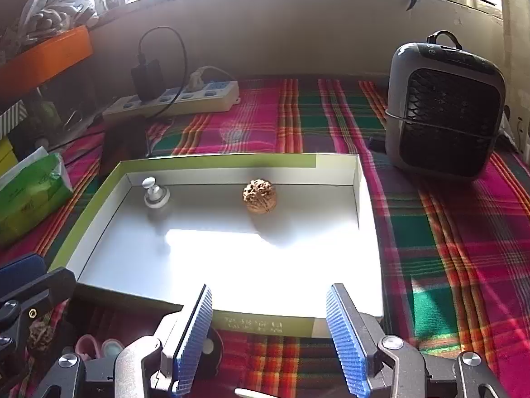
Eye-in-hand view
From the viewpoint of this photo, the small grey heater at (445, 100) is 7 inches away.
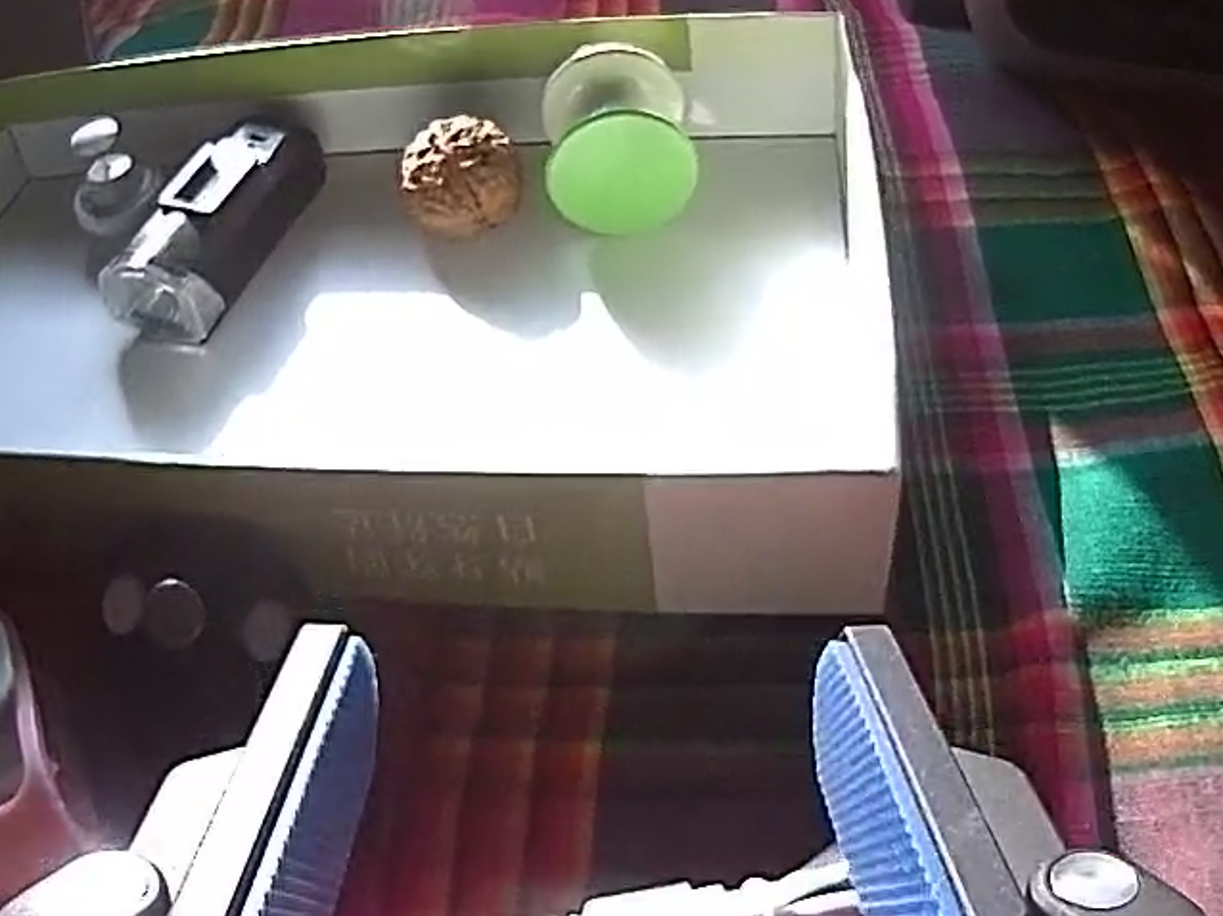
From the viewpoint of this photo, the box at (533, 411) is 9 inches away.
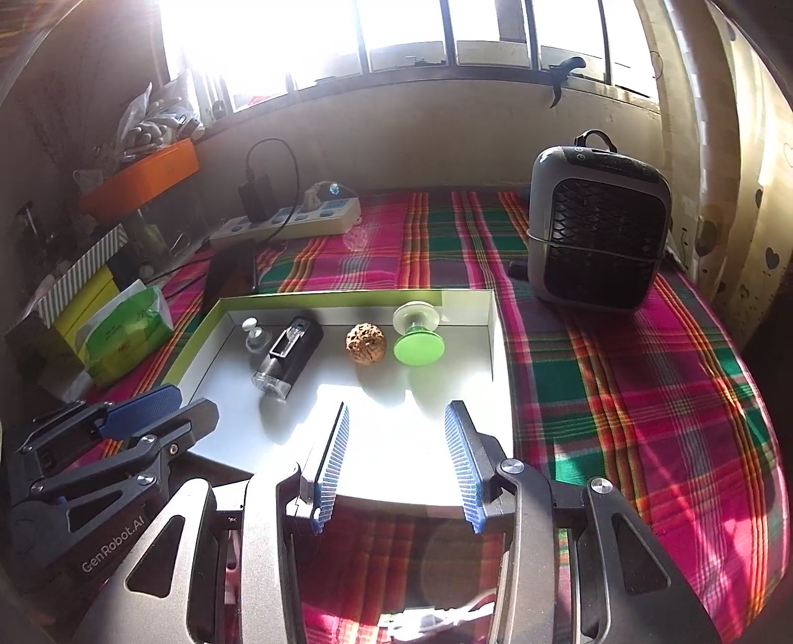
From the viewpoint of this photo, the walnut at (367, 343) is 8 inches away.
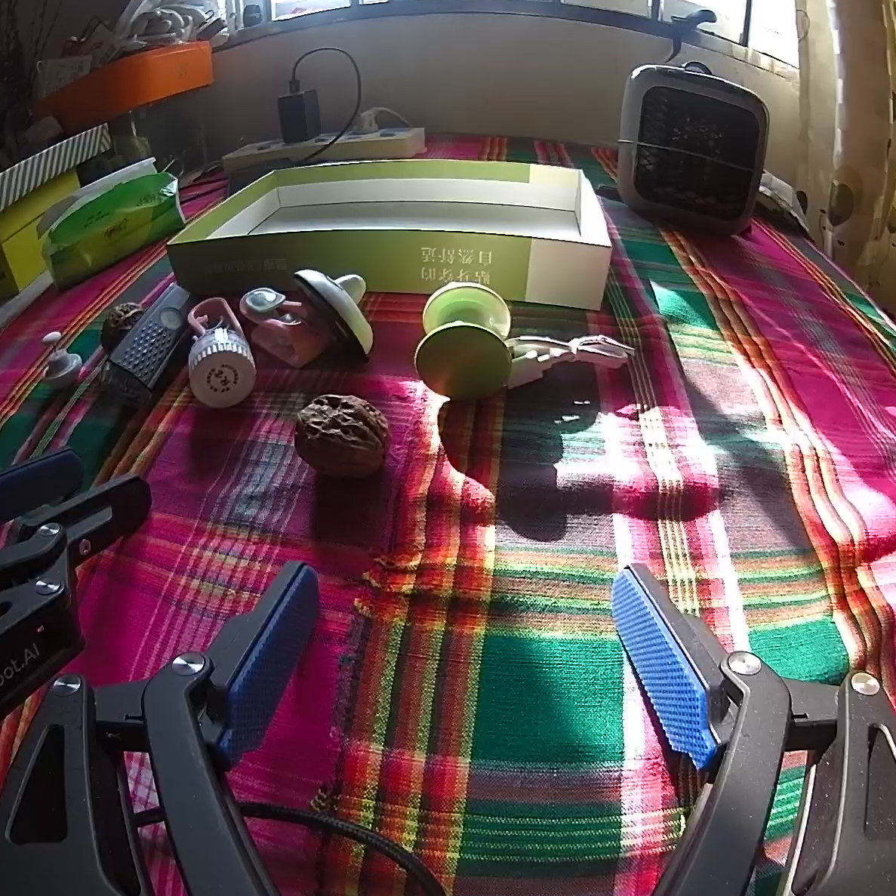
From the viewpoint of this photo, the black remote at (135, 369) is 6 inches away.
